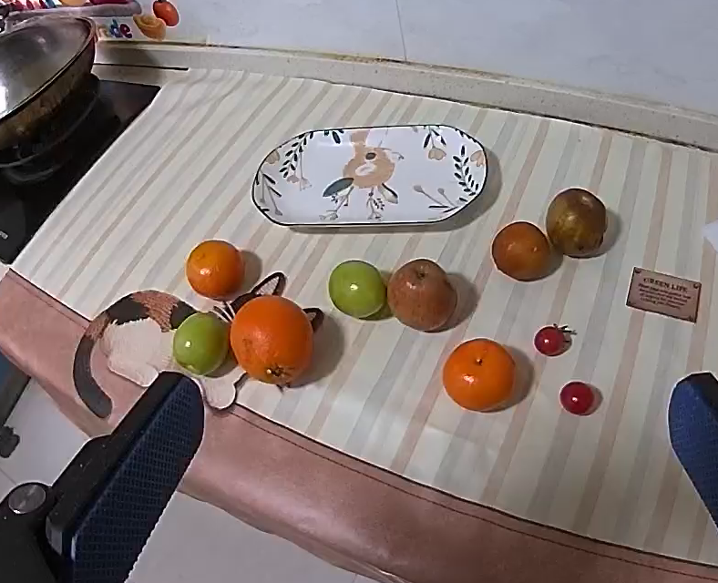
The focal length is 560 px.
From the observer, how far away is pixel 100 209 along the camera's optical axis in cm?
74.2

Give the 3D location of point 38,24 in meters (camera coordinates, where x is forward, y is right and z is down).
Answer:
(0.780, -0.571, -0.429)

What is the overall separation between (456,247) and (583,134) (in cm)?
23.1

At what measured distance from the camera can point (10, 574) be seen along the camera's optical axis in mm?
63

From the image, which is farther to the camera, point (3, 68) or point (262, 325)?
point (3, 68)

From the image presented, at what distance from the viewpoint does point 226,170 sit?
730 mm

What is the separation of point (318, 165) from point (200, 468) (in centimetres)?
38.4

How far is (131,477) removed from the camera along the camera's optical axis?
94 millimetres

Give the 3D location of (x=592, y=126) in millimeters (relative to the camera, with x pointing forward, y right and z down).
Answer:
(641, 291, -203)

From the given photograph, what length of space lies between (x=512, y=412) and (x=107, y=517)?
430mm

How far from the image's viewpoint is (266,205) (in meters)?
0.64

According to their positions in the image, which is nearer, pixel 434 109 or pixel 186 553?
pixel 434 109

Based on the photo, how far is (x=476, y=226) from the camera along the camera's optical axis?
592 mm

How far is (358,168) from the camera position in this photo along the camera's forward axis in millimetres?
668

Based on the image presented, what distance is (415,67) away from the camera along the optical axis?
2.318 ft

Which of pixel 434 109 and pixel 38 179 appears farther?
pixel 38 179

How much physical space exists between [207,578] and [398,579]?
93.2cm
